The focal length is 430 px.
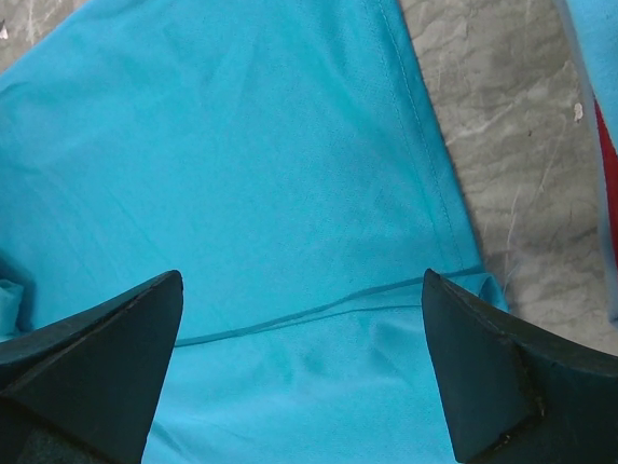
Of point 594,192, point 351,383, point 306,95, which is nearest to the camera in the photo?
point 594,192

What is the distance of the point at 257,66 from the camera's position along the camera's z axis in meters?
0.24

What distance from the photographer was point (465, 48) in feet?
0.66

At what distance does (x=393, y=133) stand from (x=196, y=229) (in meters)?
0.14

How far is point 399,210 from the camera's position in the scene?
22.3 cm

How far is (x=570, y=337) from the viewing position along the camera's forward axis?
8.16 inches

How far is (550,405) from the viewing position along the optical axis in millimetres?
66

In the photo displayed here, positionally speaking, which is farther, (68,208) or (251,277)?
(68,208)

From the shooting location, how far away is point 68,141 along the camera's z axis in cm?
29.4

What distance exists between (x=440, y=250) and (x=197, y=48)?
0.18 metres

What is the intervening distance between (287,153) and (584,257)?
0.523 feet

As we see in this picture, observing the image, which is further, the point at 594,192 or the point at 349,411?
the point at 349,411

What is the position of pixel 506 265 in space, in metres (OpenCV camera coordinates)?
(0.100, 0.017, 0.211)

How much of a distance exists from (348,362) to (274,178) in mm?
115

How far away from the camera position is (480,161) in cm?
20.7

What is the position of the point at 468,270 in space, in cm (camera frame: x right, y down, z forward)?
(8.2, 2.0, 21.6)

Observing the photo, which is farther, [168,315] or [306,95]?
[306,95]

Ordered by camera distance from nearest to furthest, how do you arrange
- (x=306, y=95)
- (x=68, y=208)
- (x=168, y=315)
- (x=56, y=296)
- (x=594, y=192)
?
(x=168, y=315) → (x=594, y=192) → (x=306, y=95) → (x=68, y=208) → (x=56, y=296)

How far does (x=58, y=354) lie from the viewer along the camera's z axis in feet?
0.26

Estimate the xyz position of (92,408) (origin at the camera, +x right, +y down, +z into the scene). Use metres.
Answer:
(-0.046, 0.038, 0.091)

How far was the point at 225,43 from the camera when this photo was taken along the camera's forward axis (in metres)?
0.24

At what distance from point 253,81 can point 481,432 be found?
0.21 meters
